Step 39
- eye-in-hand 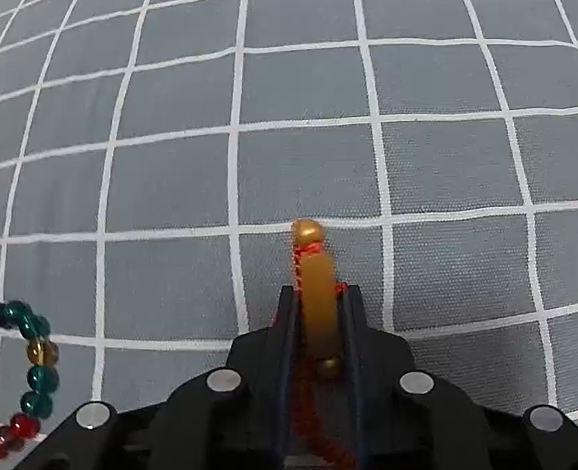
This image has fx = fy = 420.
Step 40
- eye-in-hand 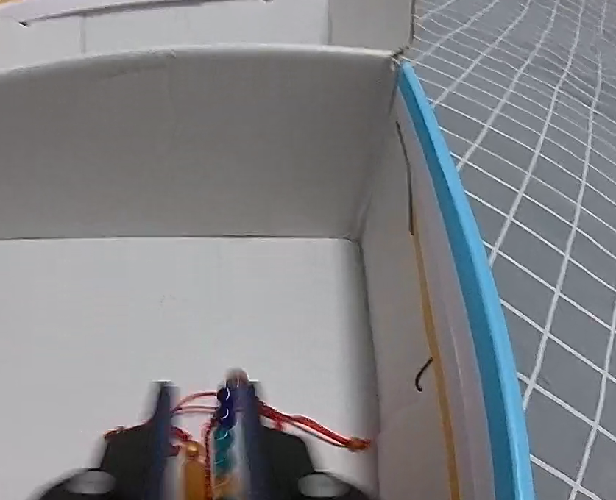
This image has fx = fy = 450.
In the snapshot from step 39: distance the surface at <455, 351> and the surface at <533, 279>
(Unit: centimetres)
around 3.5 centimeters
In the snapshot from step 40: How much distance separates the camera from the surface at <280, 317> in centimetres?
around 23.2 centimeters
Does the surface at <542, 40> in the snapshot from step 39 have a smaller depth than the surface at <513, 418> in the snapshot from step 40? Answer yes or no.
no
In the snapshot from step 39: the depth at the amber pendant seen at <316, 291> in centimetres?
around 10.8 centimeters
